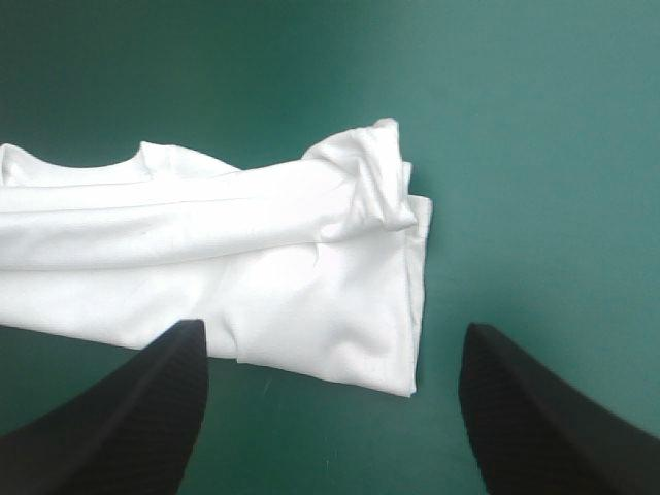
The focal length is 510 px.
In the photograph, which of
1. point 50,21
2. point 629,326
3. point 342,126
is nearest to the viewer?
point 629,326

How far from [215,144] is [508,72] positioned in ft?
0.665

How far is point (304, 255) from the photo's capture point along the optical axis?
32.9 centimetres

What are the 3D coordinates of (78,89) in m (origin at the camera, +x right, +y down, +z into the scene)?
(-0.205, -0.110, 0.422)

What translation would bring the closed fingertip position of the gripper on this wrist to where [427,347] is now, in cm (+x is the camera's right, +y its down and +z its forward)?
(5.6, 3.9, 17.4)

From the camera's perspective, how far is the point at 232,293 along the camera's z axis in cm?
34.0

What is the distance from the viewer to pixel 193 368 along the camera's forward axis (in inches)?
4.32

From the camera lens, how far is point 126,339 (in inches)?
14.02

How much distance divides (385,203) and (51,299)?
26.0cm

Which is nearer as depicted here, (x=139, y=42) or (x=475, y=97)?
(x=475, y=97)

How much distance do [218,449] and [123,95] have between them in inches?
10.75

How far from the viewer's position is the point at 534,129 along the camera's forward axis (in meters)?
0.298

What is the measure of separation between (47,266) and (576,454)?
39.9cm

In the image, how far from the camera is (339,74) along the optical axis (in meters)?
0.346

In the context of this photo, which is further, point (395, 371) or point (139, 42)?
point (139, 42)

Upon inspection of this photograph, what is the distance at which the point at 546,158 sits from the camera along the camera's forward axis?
0.293 meters

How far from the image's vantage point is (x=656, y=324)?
10.27 inches

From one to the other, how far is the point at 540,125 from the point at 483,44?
0.063 metres

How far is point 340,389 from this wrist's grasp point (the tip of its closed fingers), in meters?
0.199

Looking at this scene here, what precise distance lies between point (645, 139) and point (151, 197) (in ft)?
1.041

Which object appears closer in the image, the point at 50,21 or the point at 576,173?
the point at 576,173

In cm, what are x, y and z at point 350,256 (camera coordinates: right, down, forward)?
(1.3, 2.0, 31.9)

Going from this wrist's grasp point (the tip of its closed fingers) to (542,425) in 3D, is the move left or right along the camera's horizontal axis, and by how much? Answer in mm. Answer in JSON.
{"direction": "right", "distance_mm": 32}

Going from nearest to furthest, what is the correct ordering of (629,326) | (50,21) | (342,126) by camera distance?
(629,326)
(342,126)
(50,21)

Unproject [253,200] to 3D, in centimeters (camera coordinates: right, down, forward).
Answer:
(-5.1, -1.6, 34.6)

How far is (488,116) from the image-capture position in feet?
1.010

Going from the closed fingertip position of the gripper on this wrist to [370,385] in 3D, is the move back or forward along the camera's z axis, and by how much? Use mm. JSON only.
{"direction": "forward", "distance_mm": 176}
